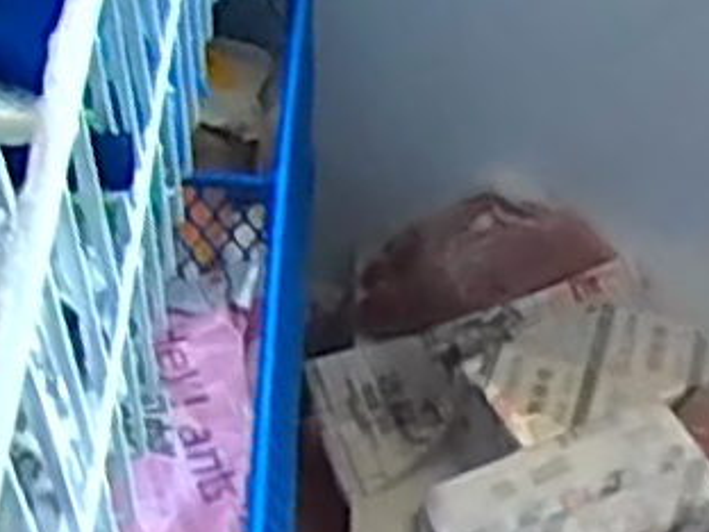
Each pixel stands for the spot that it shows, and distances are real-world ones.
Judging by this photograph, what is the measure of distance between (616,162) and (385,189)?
12.9 cm

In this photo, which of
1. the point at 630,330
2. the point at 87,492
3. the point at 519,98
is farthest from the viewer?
the point at 519,98

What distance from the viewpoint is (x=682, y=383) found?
0.696 meters

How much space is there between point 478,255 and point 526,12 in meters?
0.135

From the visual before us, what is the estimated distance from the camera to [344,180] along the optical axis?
30.52 inches

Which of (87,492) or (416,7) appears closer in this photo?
(87,492)

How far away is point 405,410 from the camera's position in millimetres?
741

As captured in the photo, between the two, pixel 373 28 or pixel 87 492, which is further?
pixel 373 28

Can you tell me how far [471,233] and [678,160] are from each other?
12.0 cm

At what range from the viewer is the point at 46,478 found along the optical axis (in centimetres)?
28.0

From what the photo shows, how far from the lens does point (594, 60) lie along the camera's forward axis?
780 millimetres

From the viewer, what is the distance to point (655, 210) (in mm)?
787

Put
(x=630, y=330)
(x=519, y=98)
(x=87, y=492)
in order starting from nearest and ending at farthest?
(x=87, y=492), (x=630, y=330), (x=519, y=98)

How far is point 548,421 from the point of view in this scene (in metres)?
0.683

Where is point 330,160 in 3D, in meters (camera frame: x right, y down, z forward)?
(-0.013, -0.057, 0.762)

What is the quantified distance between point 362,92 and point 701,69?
0.180 meters

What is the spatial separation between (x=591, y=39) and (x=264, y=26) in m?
0.182

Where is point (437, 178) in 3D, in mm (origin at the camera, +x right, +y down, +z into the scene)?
(47, -50, 808)

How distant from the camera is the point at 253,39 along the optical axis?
73.0 centimetres

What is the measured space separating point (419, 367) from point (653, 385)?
11.8 centimetres

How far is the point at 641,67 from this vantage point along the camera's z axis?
2.524ft

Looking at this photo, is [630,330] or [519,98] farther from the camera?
[519,98]

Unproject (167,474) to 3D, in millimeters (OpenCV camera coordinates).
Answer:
(-63, 69, 476)
